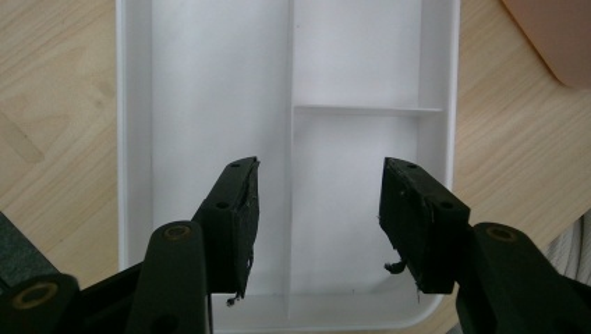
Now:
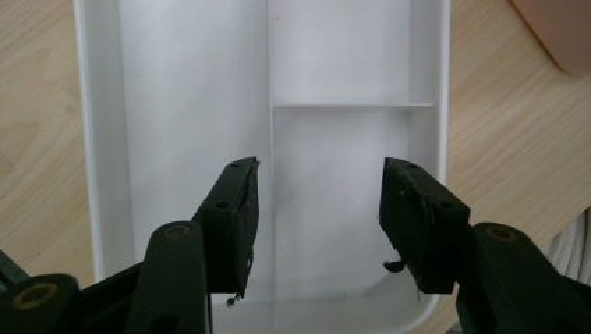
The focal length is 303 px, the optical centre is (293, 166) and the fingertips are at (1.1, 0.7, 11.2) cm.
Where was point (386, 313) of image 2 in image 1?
[392, 308]
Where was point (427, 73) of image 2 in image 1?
[436, 80]
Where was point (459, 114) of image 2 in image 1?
[464, 121]
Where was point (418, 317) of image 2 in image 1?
[421, 315]
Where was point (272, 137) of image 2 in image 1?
[293, 135]
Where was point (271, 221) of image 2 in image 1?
[283, 218]
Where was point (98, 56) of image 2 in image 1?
[132, 53]
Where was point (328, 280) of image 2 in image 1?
[337, 275]
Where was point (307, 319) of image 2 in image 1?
[318, 311]
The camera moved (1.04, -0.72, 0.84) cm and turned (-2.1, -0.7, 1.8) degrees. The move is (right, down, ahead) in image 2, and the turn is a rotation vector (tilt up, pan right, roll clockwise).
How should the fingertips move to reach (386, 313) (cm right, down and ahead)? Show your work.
In image 1: (392, 308)
Lens distortion: small
Corrected for the turn = (392, 308) rotated by (2.1, 0.7, -1.8) degrees = (399, 292)
Disparity in y = 292 − 313 = -21 px
Pixels from centre = 292 − 166 = 126 px
Depth = (focal length × move down − pixels from centre × move ahead) / disparity = (303 × (-0.72) − 126 × 0.84) / (-21) = (-218.16 − 105.84) / (-21) = -324 / (-21) = 15.4 cm
Right of the camera = (x − centre x) × depth / focal length = (386 − 293) × 15.4 / 303 = 4.7 cm
Down from the camera = (y − centre y) × depth / focal length = (313 − 166) × 15.4 / 303 = 7.5 cm
From the fingertips = (right, down, depth) − fingertips = (4.7, 7.5, 15.4) − (1.1, 0.7, 11.2) = (3.6, 6.8, 4.2) cm
Is that point where the fingertips would close? no
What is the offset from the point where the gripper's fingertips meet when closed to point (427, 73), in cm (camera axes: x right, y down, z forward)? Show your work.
In image 1: (436, 80)
Lens distortion: small, but the point shifts too little to triangulate reliably
Depth ≈ 14.5 cm
Right of the camera = (x − centre x) × depth / focal length = (427 − 293) × 14.5 / 303 = 6.4 cm
Down from the camera = (y − centre y) × depth / focal length = (73 − 166) × 14.5 / 303 = -4.5 cm
From the fingertips = (right, down, depth) − fingertips = (6.4, -4.5, 14.5) − (1.1, 0.7, 11.2) = (5.3, -5.2, 3.3) cm
Is that point where the fingertips would close? no
